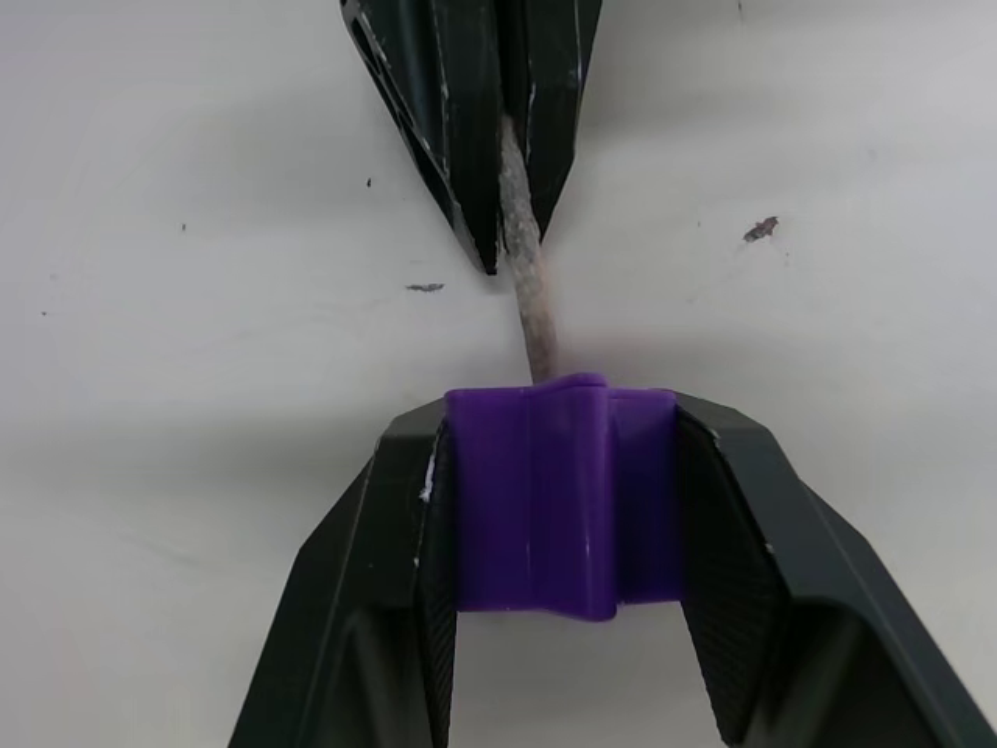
Q: Could a parallel gripper set to 4 cm close around the purple block at (566, 463)? (yes/no)
A: Yes
